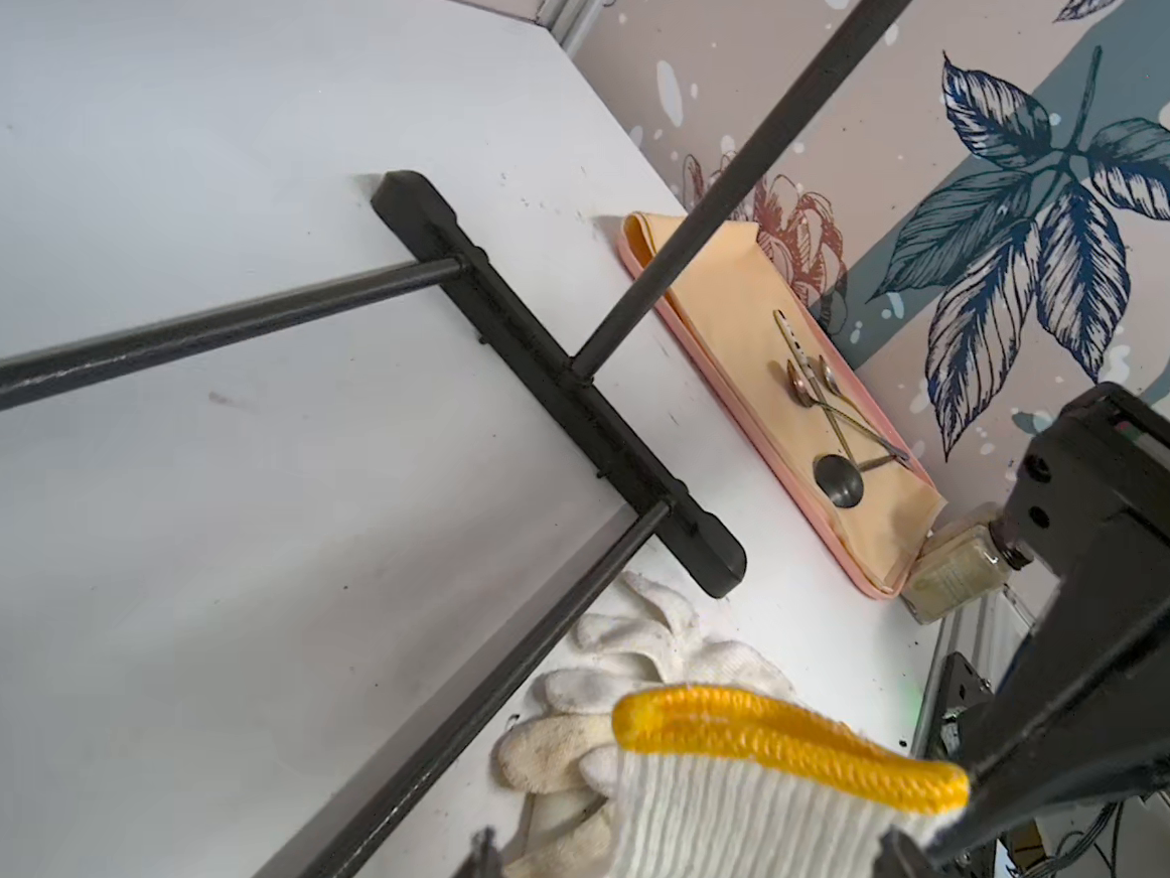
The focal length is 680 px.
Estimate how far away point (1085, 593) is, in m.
0.15
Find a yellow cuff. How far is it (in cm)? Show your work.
Pixel: (789, 740)
Opposite edges: (615, 705), (969, 784)
Size in pixels = √((969 − 615)² + (784 − 705)²) = 363 px
Real size ≈ 7.4 cm
Distance from the camera = focal length × real size ÷ size in pixels = 680 × 7.4 ÷ 363 = 13.9 cm
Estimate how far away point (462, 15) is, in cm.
62.9
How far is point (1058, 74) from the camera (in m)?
0.61
